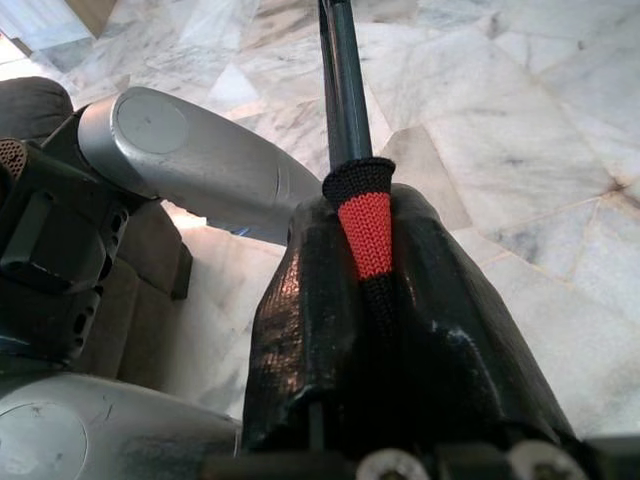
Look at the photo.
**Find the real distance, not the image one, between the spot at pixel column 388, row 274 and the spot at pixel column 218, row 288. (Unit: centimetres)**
94.1

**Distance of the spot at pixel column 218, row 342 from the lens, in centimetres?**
89.7

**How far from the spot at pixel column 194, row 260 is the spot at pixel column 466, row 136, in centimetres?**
73.4

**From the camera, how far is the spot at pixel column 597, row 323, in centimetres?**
68.8

